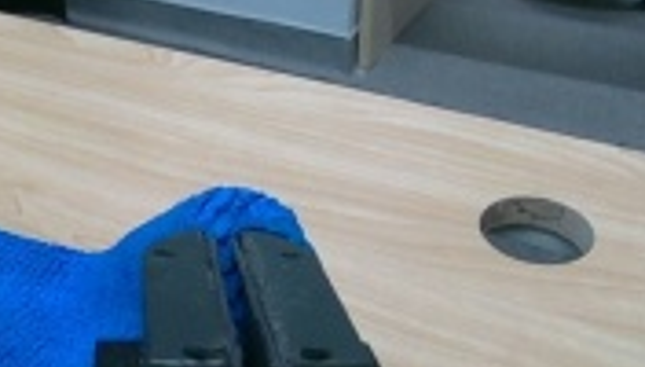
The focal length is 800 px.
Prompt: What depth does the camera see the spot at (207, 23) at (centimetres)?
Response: Approx. 178.6 centimetres

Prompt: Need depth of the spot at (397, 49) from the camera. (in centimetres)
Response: Approx. 177.6 centimetres

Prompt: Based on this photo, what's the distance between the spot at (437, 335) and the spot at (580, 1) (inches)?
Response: Approx. 67.9 inches

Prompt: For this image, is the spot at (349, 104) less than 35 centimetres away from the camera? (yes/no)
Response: No

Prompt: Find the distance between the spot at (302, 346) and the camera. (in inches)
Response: Approx. 3.2 inches

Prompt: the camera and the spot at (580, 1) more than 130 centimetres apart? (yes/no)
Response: Yes

